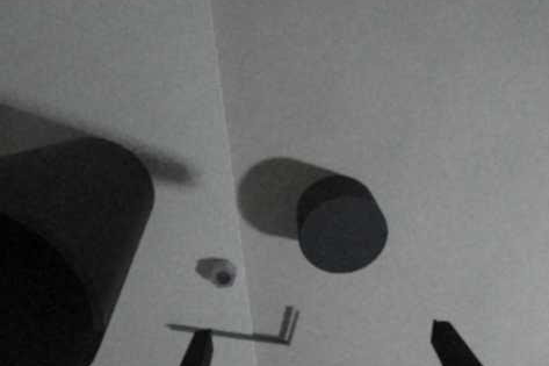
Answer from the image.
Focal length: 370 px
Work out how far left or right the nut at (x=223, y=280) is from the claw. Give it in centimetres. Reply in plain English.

Taken left-right from the claw, the nut at (x=223, y=280) is located 4.7 centimetres left.

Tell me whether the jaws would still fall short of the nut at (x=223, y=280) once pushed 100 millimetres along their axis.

no

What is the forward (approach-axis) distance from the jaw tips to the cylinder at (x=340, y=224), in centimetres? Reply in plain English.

The axial distance from the jaws to the cylinder at (x=340, y=224) is 5.1 centimetres.

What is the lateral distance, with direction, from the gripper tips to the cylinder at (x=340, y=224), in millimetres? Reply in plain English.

The sideways correction needed to align the end effector with the cylinder at (x=340, y=224) is 13 millimetres right.

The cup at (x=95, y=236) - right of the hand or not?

no

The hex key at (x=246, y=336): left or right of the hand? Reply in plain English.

The hex key at (x=246, y=336) is positioned to the gripper's left.

